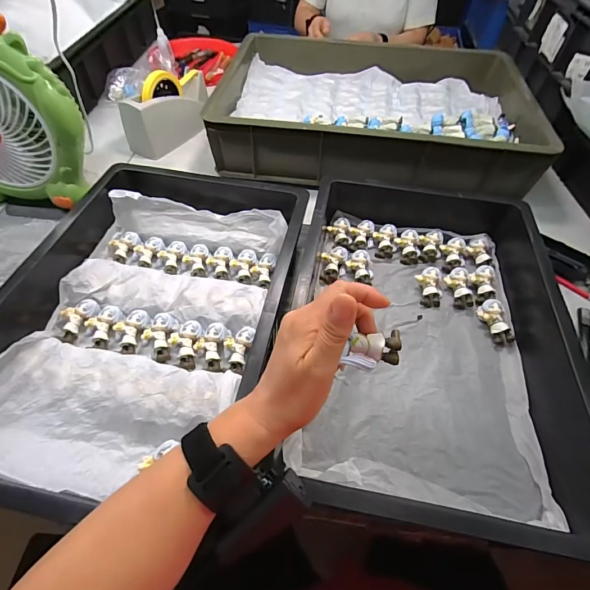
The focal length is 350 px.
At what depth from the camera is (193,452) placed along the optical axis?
0.230 meters

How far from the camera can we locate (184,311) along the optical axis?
17.79 inches

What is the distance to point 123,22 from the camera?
0.868m

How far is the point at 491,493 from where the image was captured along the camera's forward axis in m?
0.357

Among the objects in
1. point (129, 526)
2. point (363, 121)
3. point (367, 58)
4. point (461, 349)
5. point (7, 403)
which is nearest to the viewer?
point (129, 526)

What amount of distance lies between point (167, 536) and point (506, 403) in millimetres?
387

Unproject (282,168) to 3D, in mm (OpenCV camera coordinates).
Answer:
(-22, -228, 635)

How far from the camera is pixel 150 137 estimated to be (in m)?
0.658

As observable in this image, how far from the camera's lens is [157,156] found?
687mm

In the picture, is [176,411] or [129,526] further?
[176,411]

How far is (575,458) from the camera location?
0.352 metres

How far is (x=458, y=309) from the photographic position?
503mm

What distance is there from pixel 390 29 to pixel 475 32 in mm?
947

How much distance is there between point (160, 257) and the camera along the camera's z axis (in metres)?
0.507

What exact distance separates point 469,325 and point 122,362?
0.444 meters

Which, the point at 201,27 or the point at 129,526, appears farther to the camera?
the point at 201,27

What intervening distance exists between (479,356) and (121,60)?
1026 mm

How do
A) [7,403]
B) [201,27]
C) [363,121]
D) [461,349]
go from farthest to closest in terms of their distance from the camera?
[201,27]
[363,121]
[461,349]
[7,403]

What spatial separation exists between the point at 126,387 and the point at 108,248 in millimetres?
232

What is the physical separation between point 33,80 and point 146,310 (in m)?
0.324

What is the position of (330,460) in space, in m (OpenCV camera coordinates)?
(0.037, 0.174, 0.371)

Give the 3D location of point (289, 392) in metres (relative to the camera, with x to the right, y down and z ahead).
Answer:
(-0.003, 0.064, 0.231)

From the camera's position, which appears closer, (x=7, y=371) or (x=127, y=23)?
(x=7, y=371)
